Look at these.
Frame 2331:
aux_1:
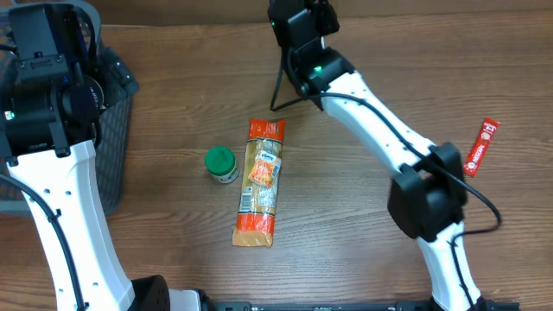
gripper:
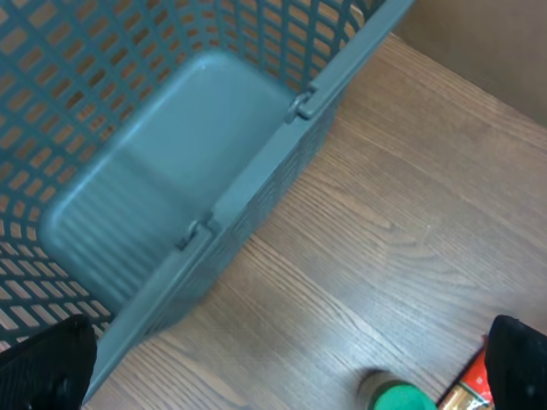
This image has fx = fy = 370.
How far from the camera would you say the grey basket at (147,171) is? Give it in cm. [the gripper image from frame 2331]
51.1 centimetres.
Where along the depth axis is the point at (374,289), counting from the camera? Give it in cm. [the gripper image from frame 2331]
46.1 centimetres.
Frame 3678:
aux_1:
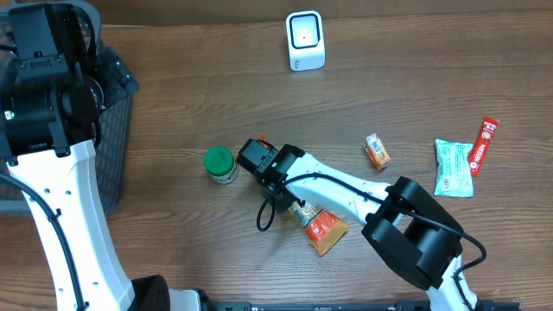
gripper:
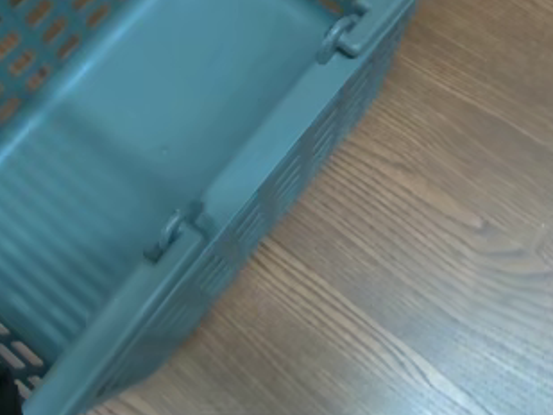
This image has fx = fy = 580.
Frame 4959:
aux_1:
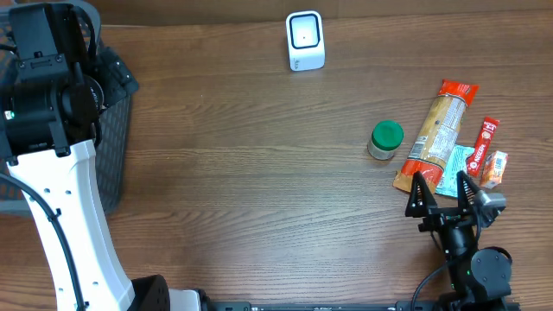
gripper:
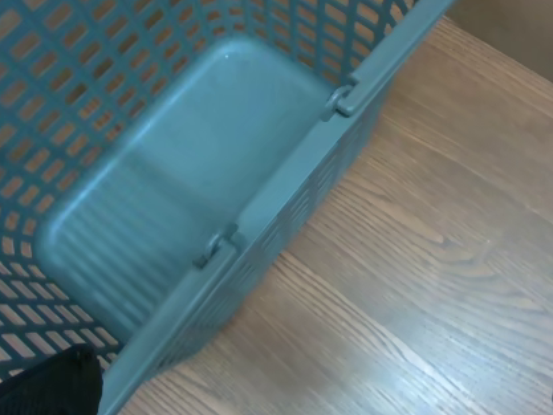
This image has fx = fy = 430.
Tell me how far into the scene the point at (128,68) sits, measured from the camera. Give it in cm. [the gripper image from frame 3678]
52.3 centimetres.
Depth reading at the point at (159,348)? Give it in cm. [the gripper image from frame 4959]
19.4 centimetres.
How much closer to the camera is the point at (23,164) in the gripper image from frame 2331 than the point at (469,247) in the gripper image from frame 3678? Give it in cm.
6.5 centimetres.
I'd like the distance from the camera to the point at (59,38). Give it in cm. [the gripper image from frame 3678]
48.5 centimetres.
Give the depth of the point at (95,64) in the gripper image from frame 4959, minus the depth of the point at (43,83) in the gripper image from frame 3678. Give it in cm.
-8.3 centimetres.
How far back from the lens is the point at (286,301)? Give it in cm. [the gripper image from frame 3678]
47.6 centimetres.
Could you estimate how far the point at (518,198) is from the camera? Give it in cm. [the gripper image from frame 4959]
47.9 centimetres.
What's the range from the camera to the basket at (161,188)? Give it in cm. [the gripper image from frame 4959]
50.5 centimetres.
